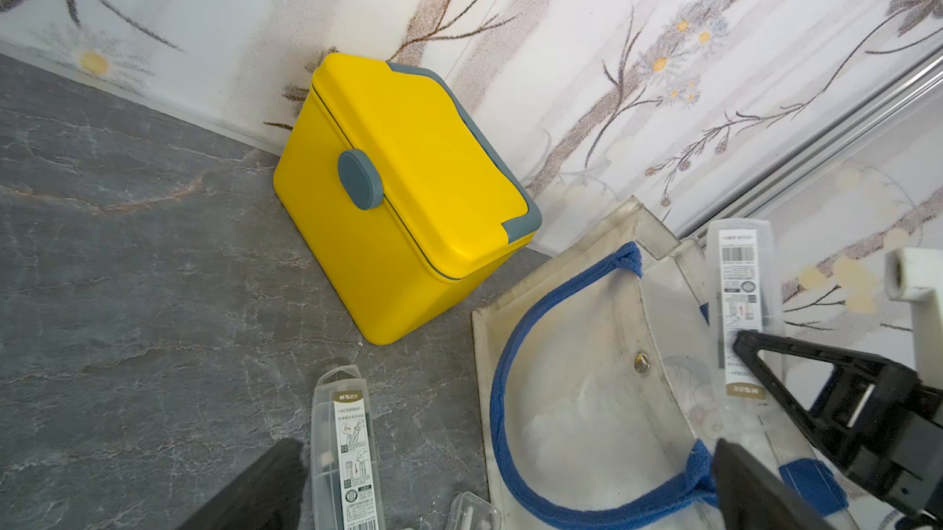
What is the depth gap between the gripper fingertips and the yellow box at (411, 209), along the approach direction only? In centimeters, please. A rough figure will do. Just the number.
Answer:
22
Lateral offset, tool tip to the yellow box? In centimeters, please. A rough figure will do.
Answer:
left 7
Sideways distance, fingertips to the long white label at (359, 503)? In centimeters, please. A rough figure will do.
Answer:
left 11
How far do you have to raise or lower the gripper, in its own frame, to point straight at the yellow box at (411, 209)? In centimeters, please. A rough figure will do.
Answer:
down 4
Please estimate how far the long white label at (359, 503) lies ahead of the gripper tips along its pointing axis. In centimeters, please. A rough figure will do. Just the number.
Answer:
11
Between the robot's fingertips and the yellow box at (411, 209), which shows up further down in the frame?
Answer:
the robot's fingertips
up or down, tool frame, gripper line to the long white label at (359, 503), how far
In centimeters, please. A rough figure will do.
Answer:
down 21
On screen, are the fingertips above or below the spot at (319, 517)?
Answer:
above
